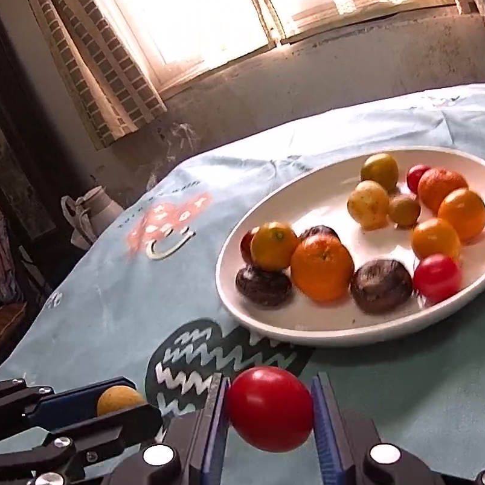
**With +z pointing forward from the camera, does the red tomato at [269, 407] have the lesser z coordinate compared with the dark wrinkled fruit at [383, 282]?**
yes

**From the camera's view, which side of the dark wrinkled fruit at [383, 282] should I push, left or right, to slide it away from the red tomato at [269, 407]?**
left

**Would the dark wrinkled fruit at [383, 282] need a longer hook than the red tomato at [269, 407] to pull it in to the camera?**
yes

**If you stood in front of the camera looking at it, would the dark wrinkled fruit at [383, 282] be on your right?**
no

